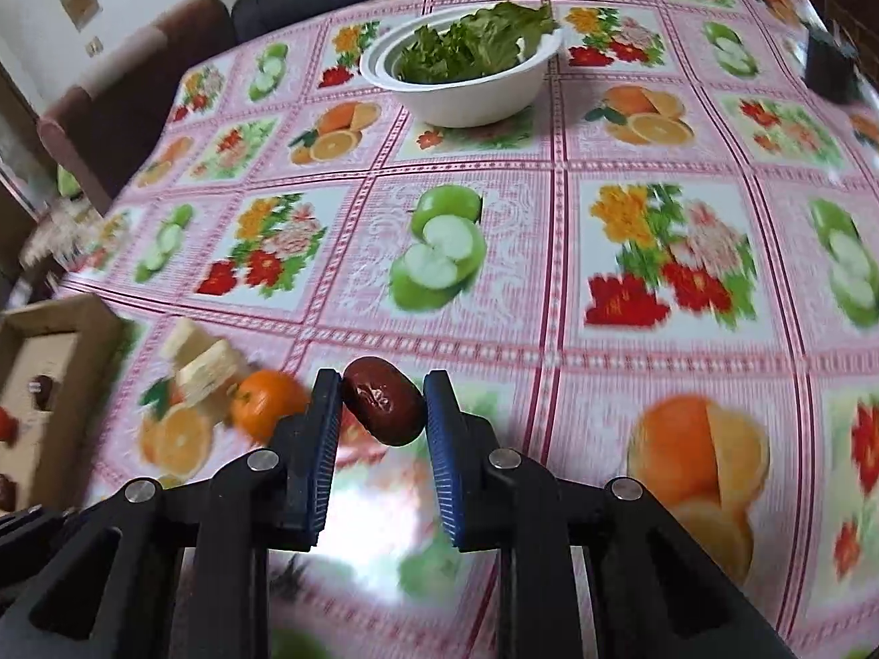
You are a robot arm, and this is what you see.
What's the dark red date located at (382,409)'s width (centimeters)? Probably around 2.0 centimeters.
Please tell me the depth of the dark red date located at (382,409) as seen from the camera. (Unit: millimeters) Somewhere near 114 millimeters.
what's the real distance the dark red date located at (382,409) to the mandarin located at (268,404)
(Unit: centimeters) It comes to 6.7 centimeters.
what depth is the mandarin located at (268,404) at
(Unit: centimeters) Roughly 16.0 centimeters.
